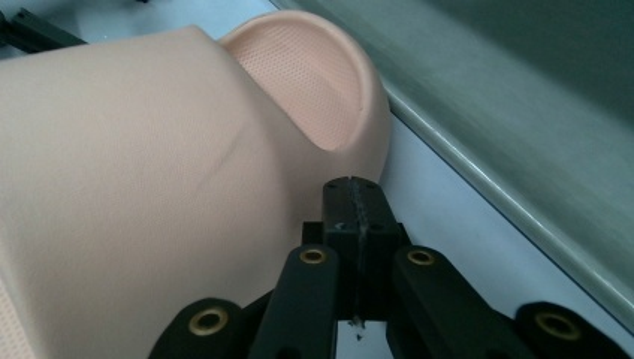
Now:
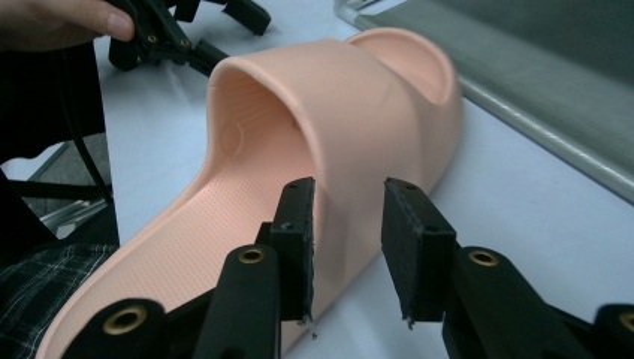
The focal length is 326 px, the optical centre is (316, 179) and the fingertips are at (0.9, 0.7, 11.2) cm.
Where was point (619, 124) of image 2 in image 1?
[561, 153]
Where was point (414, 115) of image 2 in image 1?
[275, 182]
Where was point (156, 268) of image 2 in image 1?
out of view
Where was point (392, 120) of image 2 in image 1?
[227, 201]
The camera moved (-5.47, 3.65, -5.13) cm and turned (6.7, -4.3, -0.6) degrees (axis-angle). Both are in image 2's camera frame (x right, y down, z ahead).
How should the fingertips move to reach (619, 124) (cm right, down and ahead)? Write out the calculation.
Match in image 1: (561, 153)
Lens distortion: small
Without the rotation = (561, 153) rotated by (-6.7, 4.3, 0.6) degrees = (601, 194)
Parallax in y = 194 - 124 = 70 px
Pixels from centre = 194 - 179 = 15 px
Depth = (focal length * move down - pixels from centre * move ahead) / parallax = (326 * 3.65 - 15 * (-5.13)) / 70 = (1189.9 - (-76.95)) / 70 = 1266.85 / 70 = 18.1 cm
Right of the camera ~ 17.0 cm
Down from the camera ~ -3.0 cm
From the fingertips = (right, down, depth) - fingertips = (17.0, -3.0, 18.1) - (0.9, 0.7, 11.2) = (16.1, -3.7, 6.9) cm
Between the fingers? no
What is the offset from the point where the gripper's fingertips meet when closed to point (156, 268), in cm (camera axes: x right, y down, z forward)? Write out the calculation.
Match in image 1: out of view, so can't triangulate
Depth ~ 16.2 cm
Right of the camera = (x - centre x) * depth / focal length = (156 - 316) * 16.2 / 326 = -8.0 cm
Down from the camera = (y - centre y) * depth / focal length = (268 - 179) * 16.2 / 326 = 4.4 cm
From the fingertips = (right, down, depth) - fingertips = (-8.0, 4.4, 16.2) - (0.9, 0.7, 11.2) = (-8.9, 3.7, 5.0) cm
Between the fingers? no
